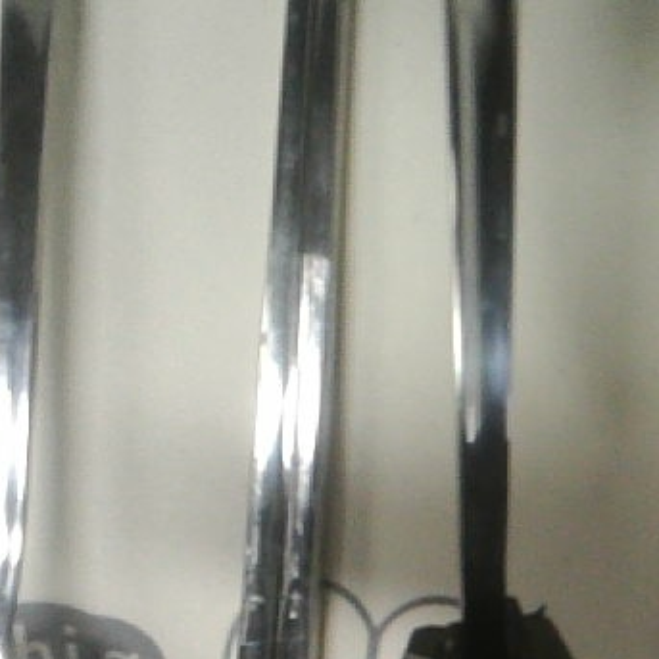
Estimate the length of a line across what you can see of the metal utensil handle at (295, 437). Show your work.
Actual size ≈ 1.1 cm
Edge pixels: (257, 434), (328, 440)
Size in pixels = √((328 - 257)² + (440 - 434)²) = 71 px
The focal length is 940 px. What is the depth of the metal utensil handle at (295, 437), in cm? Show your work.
Distance from the camera = focal length · actual size / size in pixels = 940 · 1.1 / 71 = 14.6 cm
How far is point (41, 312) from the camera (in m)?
0.151
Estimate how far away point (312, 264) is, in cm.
14.6
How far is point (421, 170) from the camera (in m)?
0.142
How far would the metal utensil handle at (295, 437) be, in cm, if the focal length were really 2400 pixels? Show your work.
Distance from the camera = focal length · actual size / size in pixels = 2400 · 1.1 / 71 = 37.2 cm
